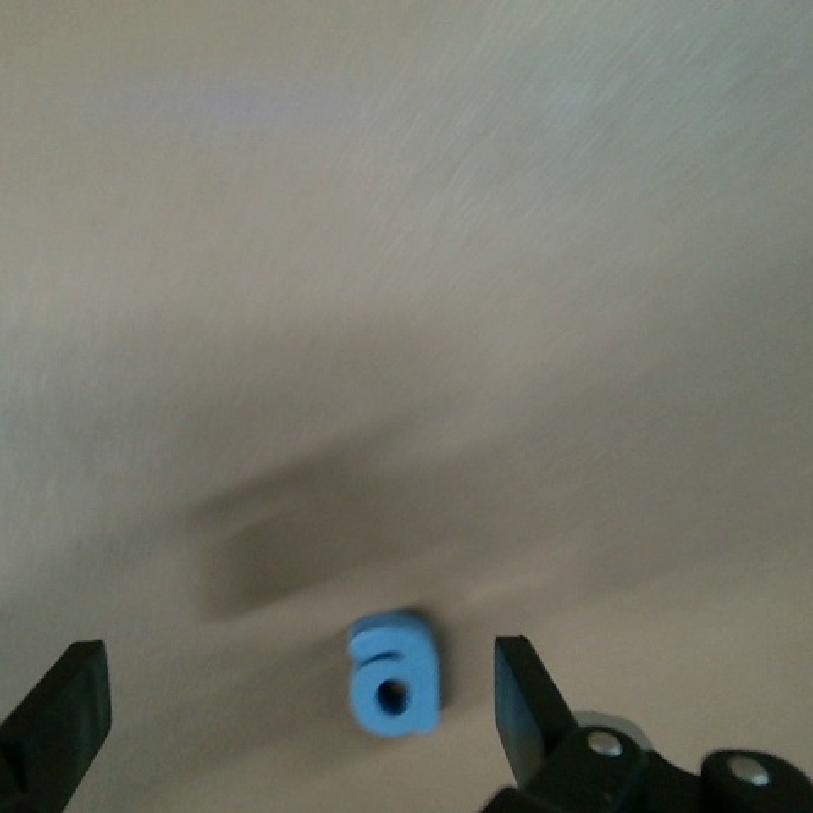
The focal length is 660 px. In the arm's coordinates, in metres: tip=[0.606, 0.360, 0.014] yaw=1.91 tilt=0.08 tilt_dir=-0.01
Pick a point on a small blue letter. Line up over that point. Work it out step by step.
Small blue letter: pixel (393, 647)
Going straight down, the gripper lands at: (308, 614)
Offset right in the image ≈ 0.023 m
Offset up in the image ≈ -0.006 m
Image right, in the arm's axes = (cos(yaw), sin(yaw)) = (cos(1.91), sin(1.91)) = (-0.333, 0.943)
Image up, in the arm's axes = (-sin(yaw), cos(yaw)) = (-0.943, -0.333)
Move = offset right × image right + offset up × image up = 0.023 × (-0.333, 0.943) + (-0.006) × (-0.943, -0.333) = (-0.002, 0.024) m
Target = tip + move = (0.606, 0.360) + (-0.002, 0.024) = (0.604, 0.384) m
Length of the move = √((-0.002)² + 0.024²) = 0.024 m
Lined up before moving (within 0.02 m)? 0.024 ≥ 0.02, so no
